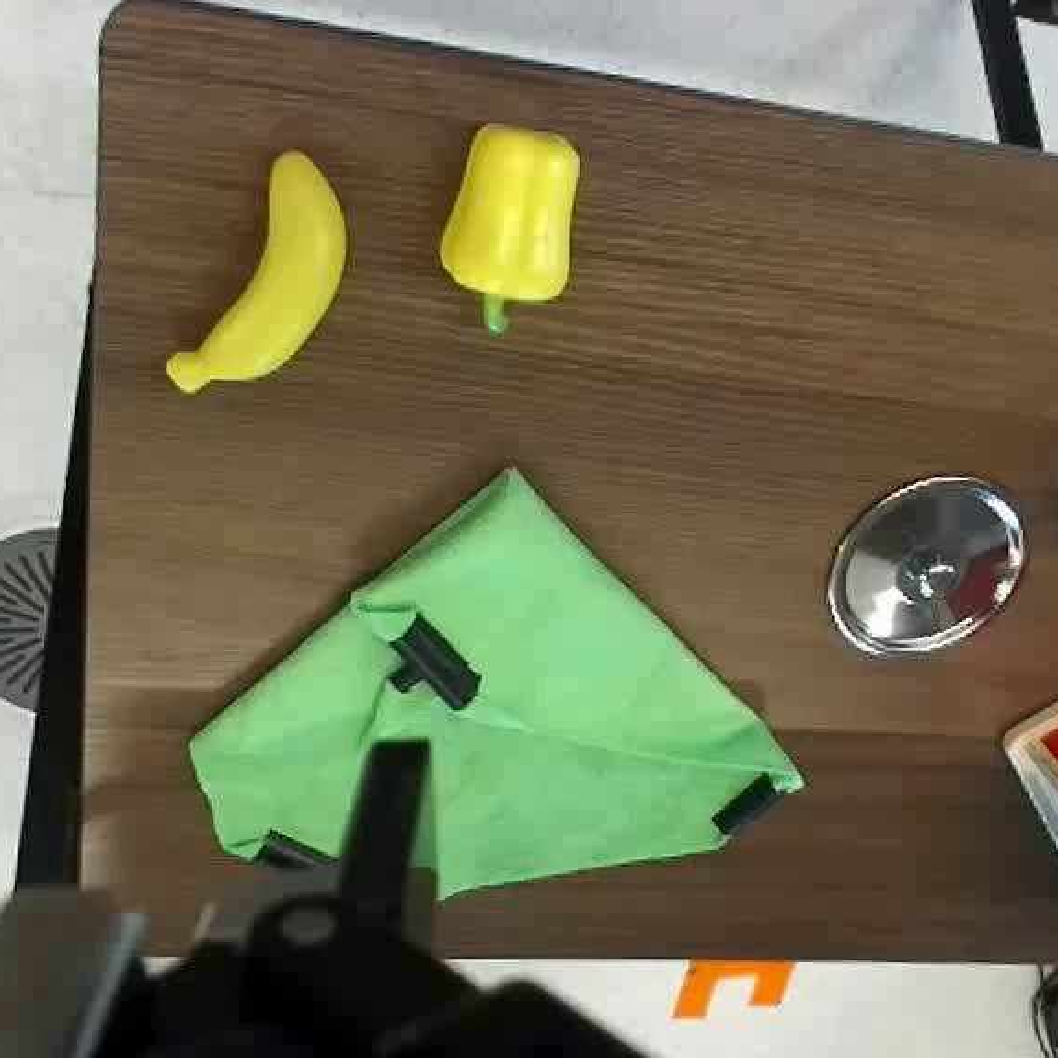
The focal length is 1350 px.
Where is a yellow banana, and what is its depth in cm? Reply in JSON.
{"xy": [284, 275], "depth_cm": 48.9}
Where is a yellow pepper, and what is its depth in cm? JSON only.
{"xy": [514, 214], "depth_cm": 48.8}
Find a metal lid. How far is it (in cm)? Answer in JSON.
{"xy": [928, 563], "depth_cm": 62.5}
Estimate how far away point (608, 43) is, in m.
1.14
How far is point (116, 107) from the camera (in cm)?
46.9
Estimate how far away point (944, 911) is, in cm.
75.8
